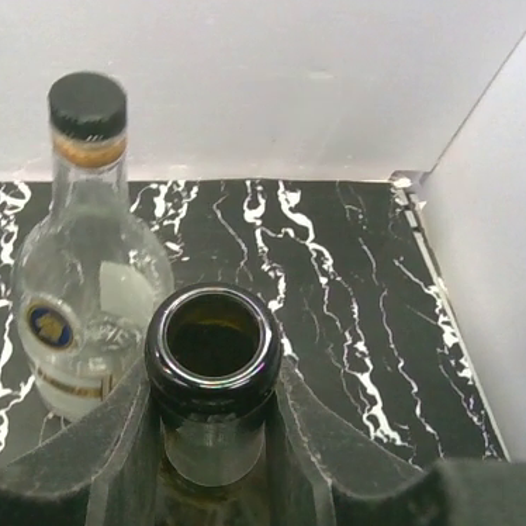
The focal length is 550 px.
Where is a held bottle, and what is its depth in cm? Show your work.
Location: (89, 294)
Edges: (28, 236), (169, 263)
Span in the image = √((169 − 28)² + (263 − 236)²) = 144 px
Physical span ≈ 7.3 cm
Distance = focal length × physical span ÷ span in the image = 550 × 7.3 ÷ 144 = 27.9 cm
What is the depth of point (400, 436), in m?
0.431
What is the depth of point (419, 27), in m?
0.445
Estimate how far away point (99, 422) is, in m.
0.098
